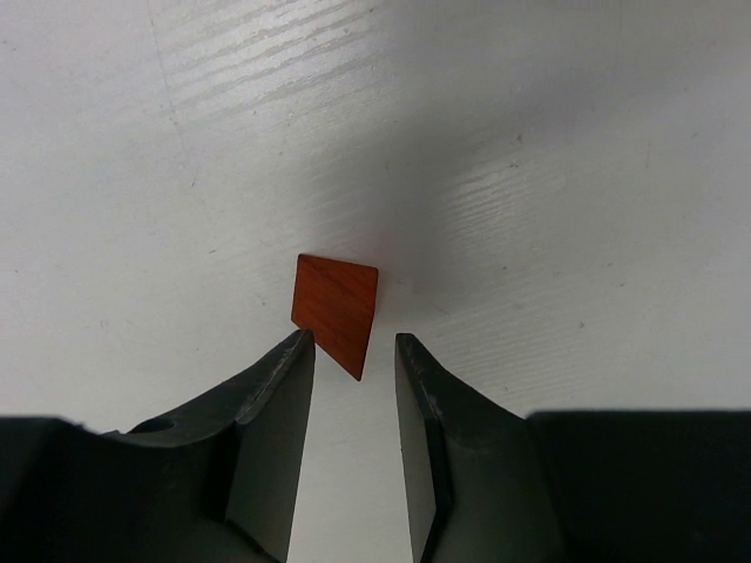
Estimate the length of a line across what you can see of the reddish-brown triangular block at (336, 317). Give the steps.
Actual size: about 2.9 cm
Edges: (292, 310), (371, 324)
Apparent size = sqrt((371 - 292)^2 + (324 - 310)^2) = 80 px
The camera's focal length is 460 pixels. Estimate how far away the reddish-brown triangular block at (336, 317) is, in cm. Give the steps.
Distance = focal length * actual size / apparent size = 460 * 2.9 / 80 = 16.7 cm
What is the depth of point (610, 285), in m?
0.160
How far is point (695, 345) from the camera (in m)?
0.170
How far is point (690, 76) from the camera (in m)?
0.127
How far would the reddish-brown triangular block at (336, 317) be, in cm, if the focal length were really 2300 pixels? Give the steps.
Distance = focal length * actual size / apparent size = 2300 * 2.9 / 80 = 83.4 cm
